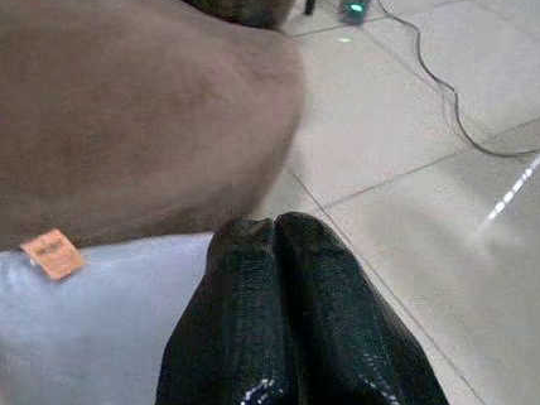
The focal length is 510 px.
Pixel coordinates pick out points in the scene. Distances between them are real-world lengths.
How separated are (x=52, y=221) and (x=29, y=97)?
0.520 feet

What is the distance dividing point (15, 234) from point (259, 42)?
17.99 inches

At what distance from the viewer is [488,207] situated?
115.4 cm

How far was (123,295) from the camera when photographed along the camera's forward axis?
0.492 metres

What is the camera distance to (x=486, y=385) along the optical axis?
2.938 ft

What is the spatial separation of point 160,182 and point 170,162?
0.028 meters

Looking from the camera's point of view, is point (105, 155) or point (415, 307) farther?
point (415, 307)

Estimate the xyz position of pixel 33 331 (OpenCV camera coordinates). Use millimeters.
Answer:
(-219, 119, 462)

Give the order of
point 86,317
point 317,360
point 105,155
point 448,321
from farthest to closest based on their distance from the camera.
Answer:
1. point 448,321
2. point 105,155
3. point 86,317
4. point 317,360

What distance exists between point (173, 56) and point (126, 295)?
1.110ft

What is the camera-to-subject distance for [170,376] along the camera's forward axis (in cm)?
6.3

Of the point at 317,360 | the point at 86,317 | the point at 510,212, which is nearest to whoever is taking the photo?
the point at 317,360

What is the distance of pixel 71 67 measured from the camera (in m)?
0.616

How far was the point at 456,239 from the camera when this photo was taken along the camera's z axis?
42.55 inches

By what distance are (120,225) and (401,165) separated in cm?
80.1

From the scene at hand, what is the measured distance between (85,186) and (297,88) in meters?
0.352

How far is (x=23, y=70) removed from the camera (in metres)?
0.596

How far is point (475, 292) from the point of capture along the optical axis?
39.60 inches

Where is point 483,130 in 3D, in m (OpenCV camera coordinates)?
(0.532, -0.181, 1.322)

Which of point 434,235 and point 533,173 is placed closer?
point 434,235

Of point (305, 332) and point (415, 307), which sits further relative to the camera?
point (415, 307)

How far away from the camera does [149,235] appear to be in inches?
23.00

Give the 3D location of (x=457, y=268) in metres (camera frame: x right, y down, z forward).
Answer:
(0.363, 0.128, 1.034)
